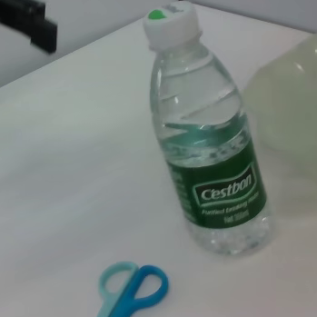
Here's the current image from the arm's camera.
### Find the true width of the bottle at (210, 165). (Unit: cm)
5.9 cm

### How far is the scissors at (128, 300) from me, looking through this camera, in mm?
380 mm

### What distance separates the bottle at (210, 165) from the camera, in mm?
351 mm

